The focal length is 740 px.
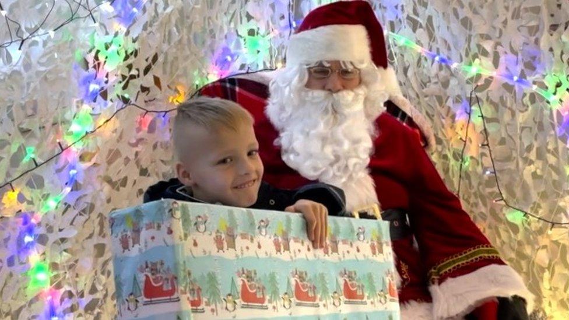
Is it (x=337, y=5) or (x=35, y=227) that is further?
(x=337, y=5)

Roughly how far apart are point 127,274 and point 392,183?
116 centimetres

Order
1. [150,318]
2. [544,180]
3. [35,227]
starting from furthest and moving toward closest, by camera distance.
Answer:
[544,180] → [35,227] → [150,318]

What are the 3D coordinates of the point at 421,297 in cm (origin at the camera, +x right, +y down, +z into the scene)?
(39, 39, 210)

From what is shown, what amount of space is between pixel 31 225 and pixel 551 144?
152 cm

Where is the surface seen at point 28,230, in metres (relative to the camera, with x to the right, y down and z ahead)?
(-0.65, 0.18, 1.89)

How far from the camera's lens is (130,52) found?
2100mm

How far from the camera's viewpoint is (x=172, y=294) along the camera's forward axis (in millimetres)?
1130

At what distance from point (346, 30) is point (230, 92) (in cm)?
39

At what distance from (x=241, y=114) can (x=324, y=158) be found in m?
0.72

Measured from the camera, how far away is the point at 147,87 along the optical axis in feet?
7.00

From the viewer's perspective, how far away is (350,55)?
2170 millimetres

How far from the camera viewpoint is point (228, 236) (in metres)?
1.21

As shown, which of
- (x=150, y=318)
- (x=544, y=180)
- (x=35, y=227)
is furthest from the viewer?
(x=544, y=180)

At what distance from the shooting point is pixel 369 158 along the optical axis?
2.20 meters

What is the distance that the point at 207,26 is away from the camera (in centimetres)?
231

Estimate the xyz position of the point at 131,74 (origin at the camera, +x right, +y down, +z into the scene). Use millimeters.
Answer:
(-432, -240, 2096)

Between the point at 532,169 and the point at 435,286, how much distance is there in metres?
0.51

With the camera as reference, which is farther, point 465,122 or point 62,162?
point 465,122

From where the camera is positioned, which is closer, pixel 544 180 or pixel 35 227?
pixel 35 227

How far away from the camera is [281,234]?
1.32 m

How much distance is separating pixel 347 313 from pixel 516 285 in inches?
30.3

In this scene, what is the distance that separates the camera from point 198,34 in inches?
89.8
